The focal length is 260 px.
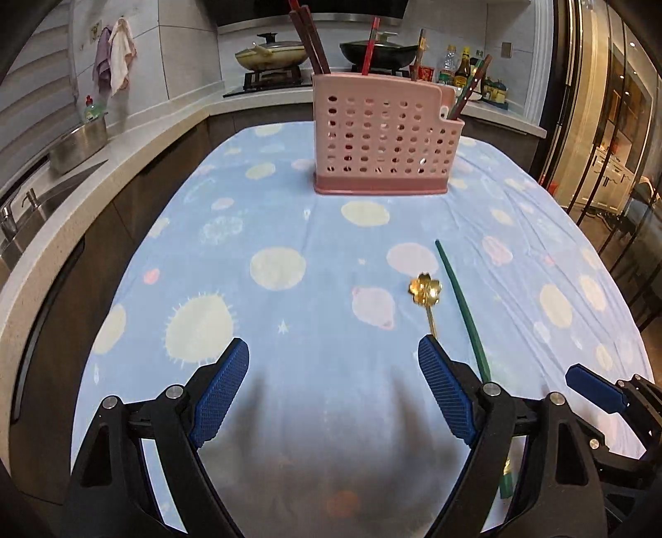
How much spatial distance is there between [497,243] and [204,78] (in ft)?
4.051

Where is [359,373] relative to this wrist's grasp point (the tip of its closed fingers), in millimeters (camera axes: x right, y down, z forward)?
(19, 34, 27)

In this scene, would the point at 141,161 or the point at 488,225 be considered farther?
the point at 141,161

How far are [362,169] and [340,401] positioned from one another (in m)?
0.249

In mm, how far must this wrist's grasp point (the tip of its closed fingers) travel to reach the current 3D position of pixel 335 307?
63

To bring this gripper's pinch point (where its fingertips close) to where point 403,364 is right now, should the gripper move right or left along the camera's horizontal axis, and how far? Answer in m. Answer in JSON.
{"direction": "right", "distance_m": 0.050}

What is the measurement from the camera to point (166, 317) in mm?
180

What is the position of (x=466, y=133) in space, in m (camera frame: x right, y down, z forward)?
(0.495, -0.498, 0.748)

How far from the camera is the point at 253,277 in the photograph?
0.694 ft

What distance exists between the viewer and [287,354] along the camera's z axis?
167mm

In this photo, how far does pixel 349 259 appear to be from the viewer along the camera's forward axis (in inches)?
8.97

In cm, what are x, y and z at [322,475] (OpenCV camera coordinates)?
(-0.5, 11.9, 11.1)

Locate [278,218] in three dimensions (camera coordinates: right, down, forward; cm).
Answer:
(-5.7, -5.4, 26.8)

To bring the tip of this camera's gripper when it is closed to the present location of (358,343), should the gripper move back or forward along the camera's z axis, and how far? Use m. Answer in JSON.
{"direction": "forward", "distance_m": 0.043}

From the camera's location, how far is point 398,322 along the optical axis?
0.605 feet

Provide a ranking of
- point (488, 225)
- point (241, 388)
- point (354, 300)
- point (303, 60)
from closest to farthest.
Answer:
point (241, 388) → point (354, 300) → point (488, 225) → point (303, 60)

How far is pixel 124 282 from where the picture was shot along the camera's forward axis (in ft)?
0.668

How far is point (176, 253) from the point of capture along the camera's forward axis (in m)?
0.231

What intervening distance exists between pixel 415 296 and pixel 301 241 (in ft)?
0.383

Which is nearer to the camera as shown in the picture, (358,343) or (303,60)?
(358,343)

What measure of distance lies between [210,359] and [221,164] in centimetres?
34.2

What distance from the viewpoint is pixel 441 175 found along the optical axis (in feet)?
0.990

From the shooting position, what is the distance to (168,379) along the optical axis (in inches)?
5.69

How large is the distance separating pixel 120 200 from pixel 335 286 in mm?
436

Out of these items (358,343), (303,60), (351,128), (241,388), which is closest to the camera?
(241,388)

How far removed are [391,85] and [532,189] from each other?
369mm

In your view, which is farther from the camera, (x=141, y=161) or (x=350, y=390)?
(x=141, y=161)
